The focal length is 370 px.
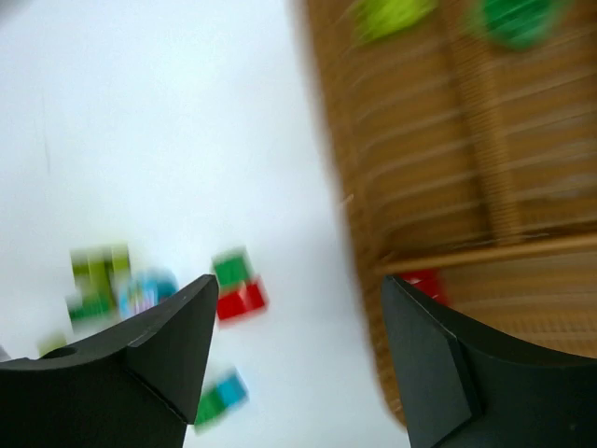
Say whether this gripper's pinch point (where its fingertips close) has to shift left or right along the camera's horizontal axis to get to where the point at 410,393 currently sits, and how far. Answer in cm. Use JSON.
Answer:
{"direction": "right", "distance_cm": 3.5}

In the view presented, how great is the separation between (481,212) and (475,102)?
0.083 metres

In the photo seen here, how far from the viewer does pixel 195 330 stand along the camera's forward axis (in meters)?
0.117

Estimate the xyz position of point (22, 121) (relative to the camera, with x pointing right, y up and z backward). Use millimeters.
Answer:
(-395, 149, -506)

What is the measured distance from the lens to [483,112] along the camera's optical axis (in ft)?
0.893

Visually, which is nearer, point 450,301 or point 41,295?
point 450,301

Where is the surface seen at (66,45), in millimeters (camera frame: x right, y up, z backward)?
(-301, 231, -458)

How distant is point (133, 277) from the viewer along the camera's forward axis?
0.445 meters

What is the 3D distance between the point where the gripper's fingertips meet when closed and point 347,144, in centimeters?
16.7

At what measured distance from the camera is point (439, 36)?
27.9cm

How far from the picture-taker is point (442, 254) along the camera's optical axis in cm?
25.2

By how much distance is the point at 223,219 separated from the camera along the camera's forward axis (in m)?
0.383

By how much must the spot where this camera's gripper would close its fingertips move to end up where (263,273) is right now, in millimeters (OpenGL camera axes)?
(-39, -24, -220)

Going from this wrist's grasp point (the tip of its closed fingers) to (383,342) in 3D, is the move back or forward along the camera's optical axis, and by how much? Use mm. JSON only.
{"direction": "forward", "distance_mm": 118}

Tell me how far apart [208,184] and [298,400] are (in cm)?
24.0

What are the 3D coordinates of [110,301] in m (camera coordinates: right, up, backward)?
(-0.239, -0.090, -0.447)

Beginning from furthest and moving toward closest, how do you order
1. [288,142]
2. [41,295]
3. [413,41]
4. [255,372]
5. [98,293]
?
[41,295]
[98,293]
[255,372]
[288,142]
[413,41]

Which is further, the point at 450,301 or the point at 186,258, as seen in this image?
the point at 186,258

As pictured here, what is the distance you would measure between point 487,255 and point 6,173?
638mm

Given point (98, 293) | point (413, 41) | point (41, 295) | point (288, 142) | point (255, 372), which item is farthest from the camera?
point (41, 295)

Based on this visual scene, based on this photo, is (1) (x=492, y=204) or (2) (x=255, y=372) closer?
(1) (x=492, y=204)

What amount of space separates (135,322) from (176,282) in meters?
0.341

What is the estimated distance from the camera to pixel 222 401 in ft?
1.240

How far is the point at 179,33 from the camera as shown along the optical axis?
1.262ft

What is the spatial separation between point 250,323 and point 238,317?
0.021 meters

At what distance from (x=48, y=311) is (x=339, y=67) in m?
0.520

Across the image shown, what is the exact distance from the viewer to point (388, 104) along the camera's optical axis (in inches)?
11.79
